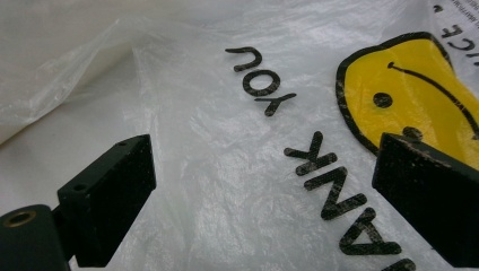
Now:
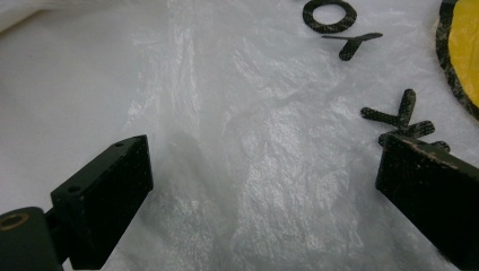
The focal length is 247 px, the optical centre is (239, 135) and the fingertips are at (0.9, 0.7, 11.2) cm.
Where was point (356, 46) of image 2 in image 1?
[277, 105]
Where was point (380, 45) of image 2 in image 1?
[295, 102]
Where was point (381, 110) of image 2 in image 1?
[298, 148]
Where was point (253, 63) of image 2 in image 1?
[204, 125]
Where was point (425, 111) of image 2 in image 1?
[329, 146]
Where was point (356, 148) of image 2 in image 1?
[280, 178]
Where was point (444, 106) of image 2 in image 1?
[343, 141]
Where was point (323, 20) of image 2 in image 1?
[257, 87]
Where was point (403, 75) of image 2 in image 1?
[314, 121]
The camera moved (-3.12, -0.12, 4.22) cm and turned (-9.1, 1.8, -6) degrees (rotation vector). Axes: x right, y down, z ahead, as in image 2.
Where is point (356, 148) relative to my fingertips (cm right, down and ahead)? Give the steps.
Match in image 1: (280, 178)
Lens distortion: small
Corrected for the turn = (280, 178) rotated by (9.1, -1.8, 6) degrees = (269, 142)
Disparity in x = 269 - 356 = -87 px
Pixels from centre = 269 - 239 = 30 px
Depth = (focal length × move right - pixels from centre × move ahead) / disparity = (247 × (-3.12) - 30 × 4.22) / (-87) = (-770.64 - 126.6) / (-87) = -897.24 / (-87) = 10.3 cm
Right of the camera = (x - centre x) × depth / focal length = (356 - 239) × 10.3 / 247 = 4.9 cm
Down from the camera = (y - centre y) × depth / focal length = (148 - 135) × 10.3 / 247 = 0.5 cm
Offset = (right, down, depth) - fingertips = (4.9, 0.5, 10.3) - (0.9, 0.7, 11.2) = (4.0, -0.2, -0.9) cm
If I closed now, would that point be between the fingertips? maybe
